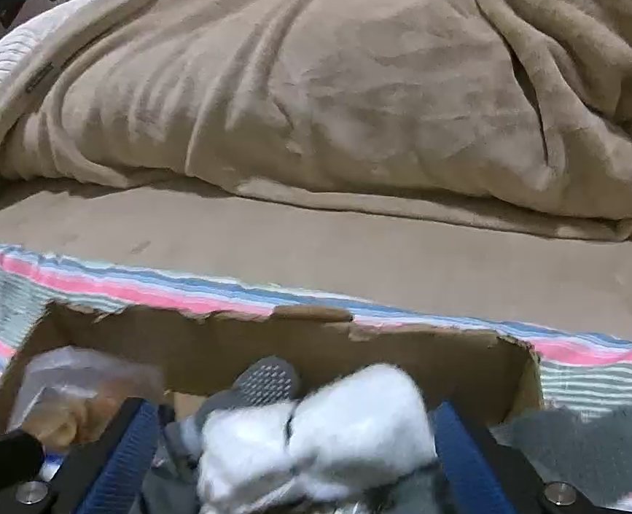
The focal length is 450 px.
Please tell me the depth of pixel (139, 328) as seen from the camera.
8.6 in
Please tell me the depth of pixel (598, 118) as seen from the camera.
11.2 in
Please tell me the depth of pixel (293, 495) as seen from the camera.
5.8 in
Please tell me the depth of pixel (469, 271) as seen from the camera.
12.7 in
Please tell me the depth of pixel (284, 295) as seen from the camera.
11.2 in
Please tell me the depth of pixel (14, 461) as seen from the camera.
4.4 in
